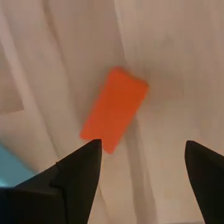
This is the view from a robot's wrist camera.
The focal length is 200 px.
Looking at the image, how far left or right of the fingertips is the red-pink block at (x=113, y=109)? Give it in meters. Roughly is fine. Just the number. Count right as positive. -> -0.02
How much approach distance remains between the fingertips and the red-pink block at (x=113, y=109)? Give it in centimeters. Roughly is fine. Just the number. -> 5
